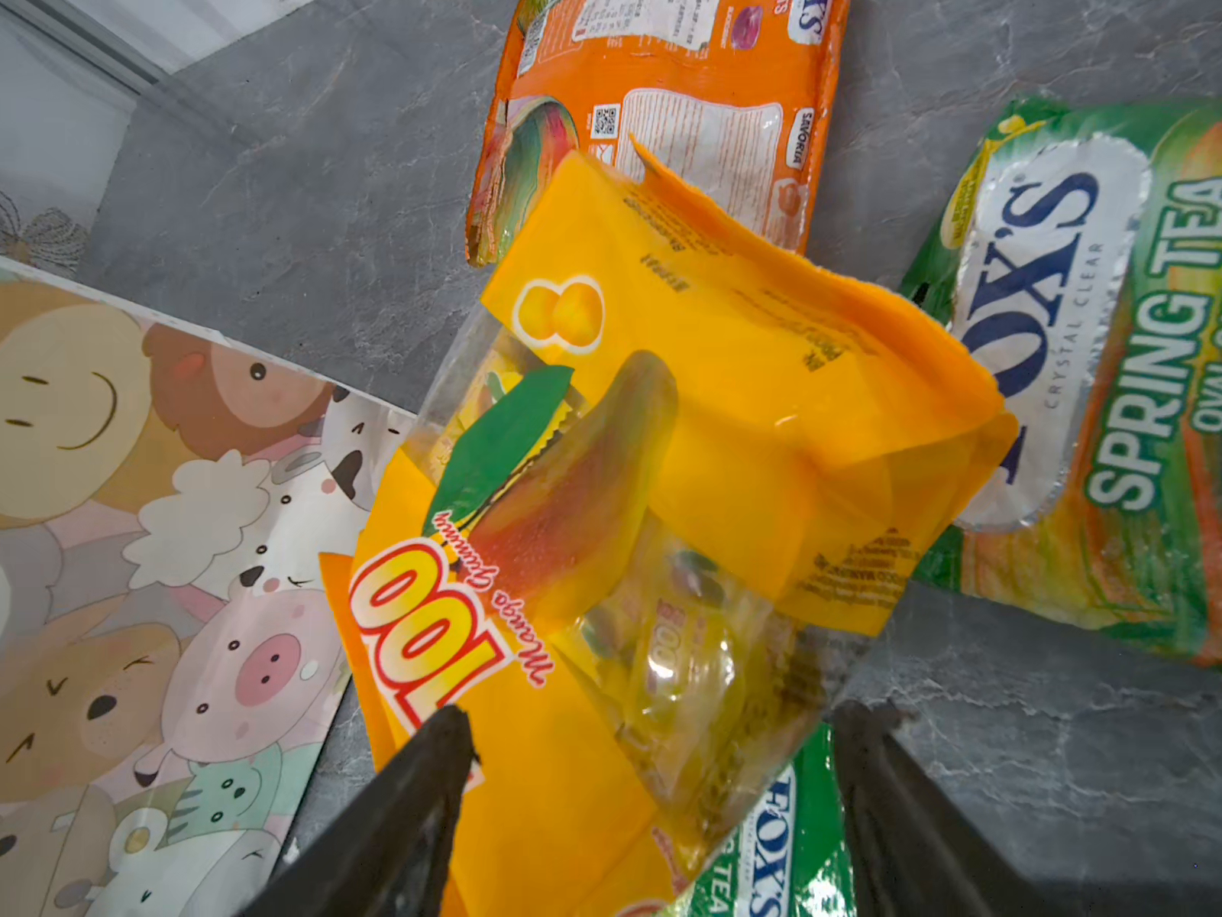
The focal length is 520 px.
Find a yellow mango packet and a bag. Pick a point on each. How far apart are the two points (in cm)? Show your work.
Yellow mango packet: at (614, 558), depth: about 11.8 cm
Bag: at (1164, 520), depth: about 10.7 cm
Gap across the image: about 11.4 cm
Depth gap = 11.8 - 10.7 = 1.1 cm
Total distance = sqrt(gap across the image^2 + depth gap^2) = sqrt(11.4^2 + 1.1^2) = 11.5 cm
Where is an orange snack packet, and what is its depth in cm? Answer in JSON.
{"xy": [706, 81], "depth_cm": 19.4}
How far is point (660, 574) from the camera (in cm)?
11.0
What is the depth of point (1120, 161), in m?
0.12
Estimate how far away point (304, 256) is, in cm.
33.0
